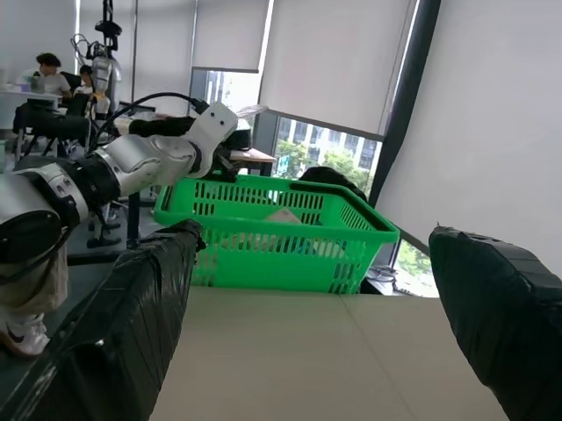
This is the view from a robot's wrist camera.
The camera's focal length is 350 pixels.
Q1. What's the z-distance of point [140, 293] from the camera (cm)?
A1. 6.4 cm

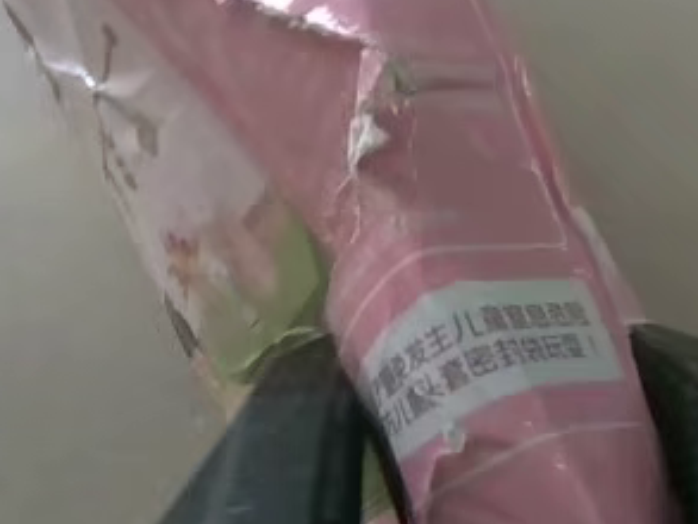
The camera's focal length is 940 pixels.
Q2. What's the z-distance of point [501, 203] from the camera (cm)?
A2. 8.0 cm

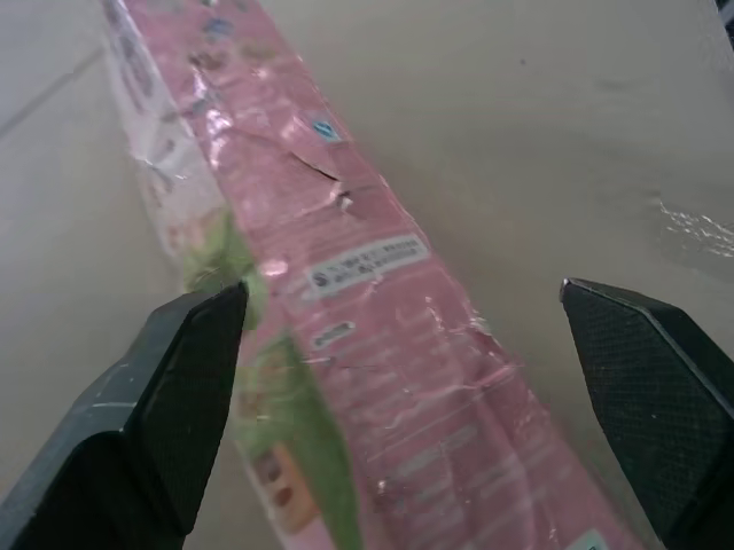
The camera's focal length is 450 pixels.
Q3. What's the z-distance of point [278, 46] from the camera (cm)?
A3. 14.3 cm

